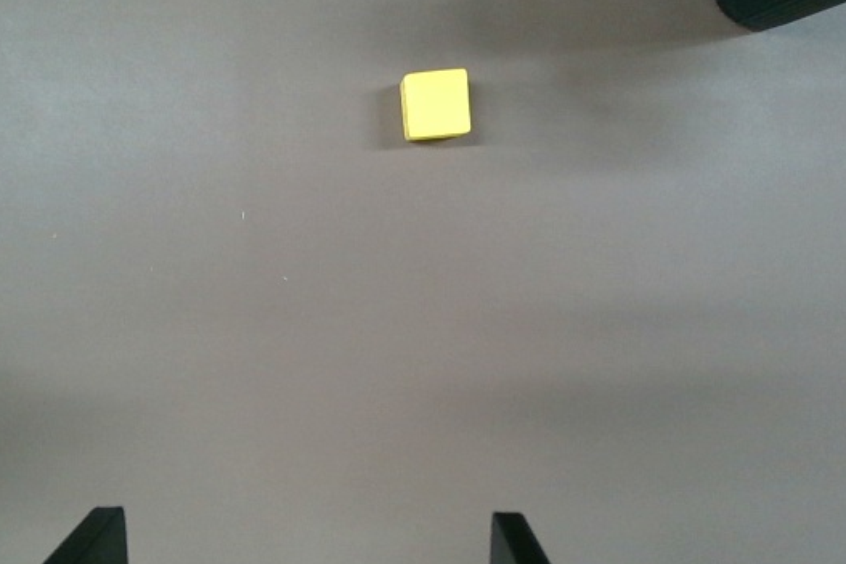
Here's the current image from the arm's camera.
How would you describe where the yellow block @ (435, 97) is, relative to the fingers, on all three gripper axes? Roughly is fine. Reply in plain English. -> Relative to the jaws and in their own frame, the yellow block @ (435, 97) is 8 centimetres right, 18 centimetres up and 34 centimetres forward.
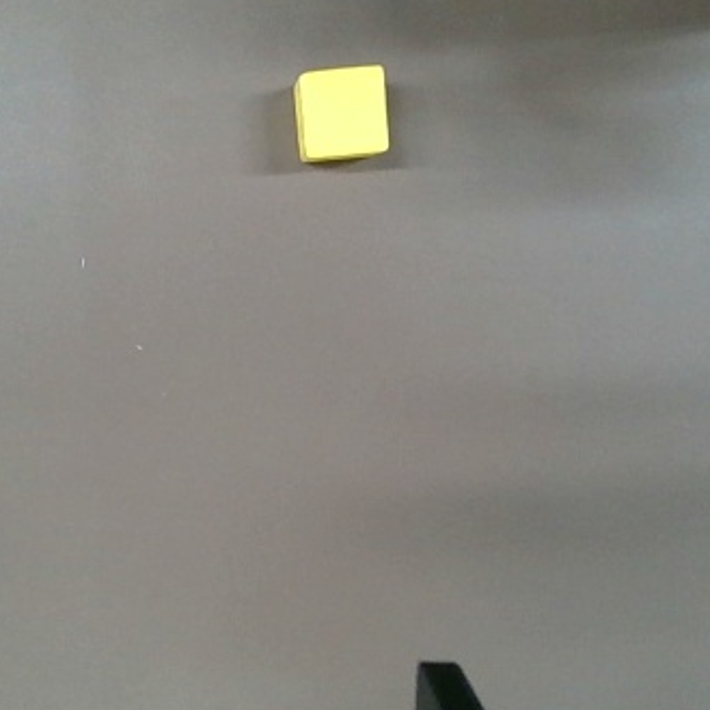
How would you describe where the yellow block @ (342, 104) is, relative to the fingers, on all three gripper axes? Roughly is fine. Reply in plain English. -> Relative to the jaws and in their own frame, the yellow block @ (342, 104) is 8 centimetres right, 18 centimetres up and 34 centimetres forward.
